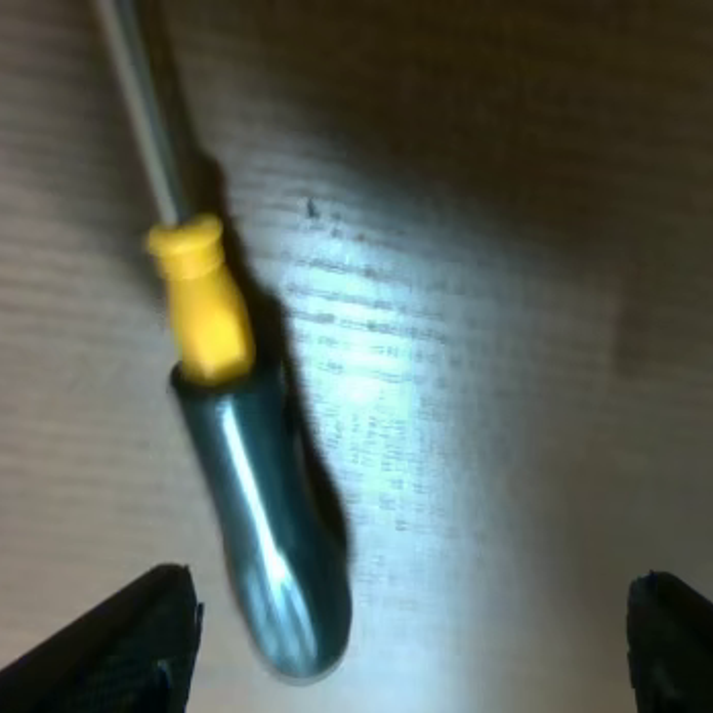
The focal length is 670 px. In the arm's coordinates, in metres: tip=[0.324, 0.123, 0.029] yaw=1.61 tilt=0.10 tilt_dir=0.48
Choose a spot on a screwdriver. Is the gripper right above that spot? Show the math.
Screwdriver: pixel (285, 562)
Spot straight below the gripper: (403, 432)
Error right in the image ~ -0.022 m
Error up in the image ~ -0.018 m
Image right, in the arm's axes = (cos(yaw), sin(yaw)) = (cos(1.61), sin(1.61)) = (-0.039, 0.999)
Image up, in the arm's axes = (-sin(yaw), cos(yaw)) = (-0.999, -0.039)
Move = error right * image right + error up * image up = -0.022 * (-0.039, 0.999) + (-0.018) * (-0.999, -0.039) = (0.019, -0.021) m
Target = tip + move = (0.324, 0.123) + (0.019, -0.021) = (0.343, 0.102) m
Distance to move = sqrt(0.019**2 + (-0.021)**2) = 0.028 m
Lined up (within 0.02 m)? 0.028 >= 0.02, so no
